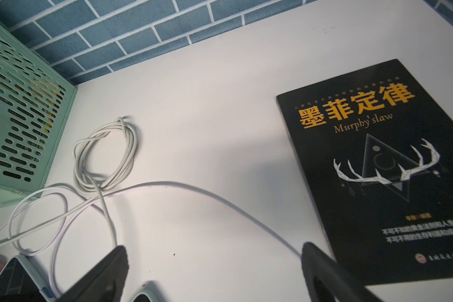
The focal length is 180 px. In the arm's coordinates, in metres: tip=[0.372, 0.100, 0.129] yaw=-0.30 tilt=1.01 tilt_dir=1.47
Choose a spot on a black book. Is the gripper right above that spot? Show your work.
Black book: pixel (382, 177)
Going straight down, the gripper lands at: (241, 253)
Error right in the picture ≈ 0.149 m
Error up in the picture ≈ 0.064 m
Picture right, in the arm's axes = (cos(yaw), sin(yaw)) = (cos(-0.30), sin(-0.30)) = (0.955, -0.296)
Picture up, in the arm's axes = (-sin(yaw), cos(yaw)) = (0.296, 0.955)
Move = error right × picture right + error up × picture up = 0.149 × (0.955, -0.296) + 0.064 × (0.296, 0.955) = (0.161, 0.017) m
New position = tip + move = (0.372, 0.100) + (0.161, 0.017) = (0.533, 0.117) m
Distance to move = √(0.161² + 0.017²) = 0.162 m
Lined up (within 0.02 m)? 0.162 ≥ 0.02, so no
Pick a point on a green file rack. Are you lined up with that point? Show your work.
Green file rack: pixel (22, 122)
Going straight down, the gripper lands at: (241, 253)
Error right in the picture ≈ -0.369 m
Error up in the picture ≈ 0.191 m
Picture right, in the arm's axes = (cos(yaw), sin(yaw)) = (cos(-0.30), sin(-0.30)) = (0.955, -0.296)
Picture up, in the arm's axes = (-sin(yaw), cos(yaw)) = (0.296, 0.955)
Move = error right × picture right + error up × picture up = -0.369 × (0.955, -0.296) + 0.191 × (0.296, 0.955) = (-0.296, 0.292) m
New position = tip + move = (0.372, 0.100) + (-0.296, 0.292) = (0.076, 0.392) m
Distance to move = √((-0.296)² + 0.292²) = 0.416 m
Lined up (within 0.02 m)? 0.416 ≥ 0.02, so no
